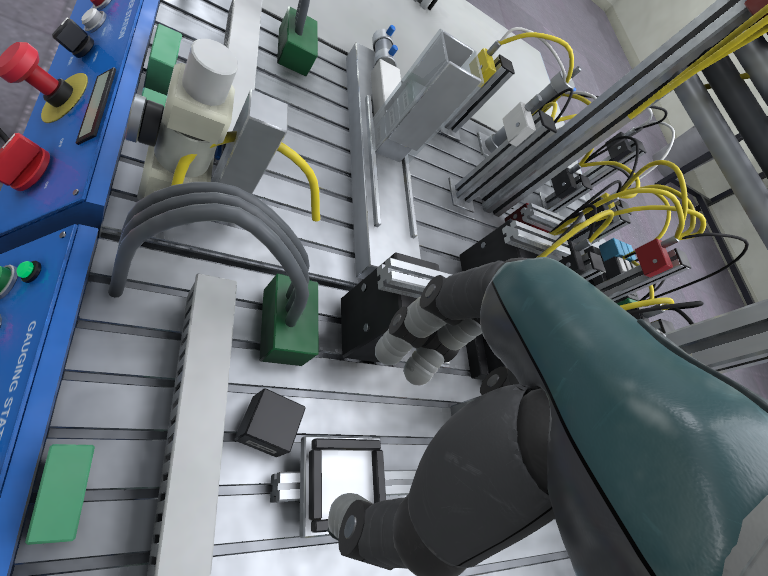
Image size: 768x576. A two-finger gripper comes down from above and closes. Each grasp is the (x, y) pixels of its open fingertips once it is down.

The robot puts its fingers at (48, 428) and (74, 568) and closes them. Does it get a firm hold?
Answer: Yes

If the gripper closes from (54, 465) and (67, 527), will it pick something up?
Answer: No

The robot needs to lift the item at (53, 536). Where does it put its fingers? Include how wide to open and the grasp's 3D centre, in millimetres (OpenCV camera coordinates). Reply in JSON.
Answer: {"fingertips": [[14, 496], [104, 495]], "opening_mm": 45, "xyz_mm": [-195, 126, 270]}

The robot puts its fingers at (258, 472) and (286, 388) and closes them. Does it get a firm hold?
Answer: Yes

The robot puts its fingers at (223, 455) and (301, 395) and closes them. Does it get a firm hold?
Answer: Yes

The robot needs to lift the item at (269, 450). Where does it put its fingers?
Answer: [[256, 470], [275, 384]]

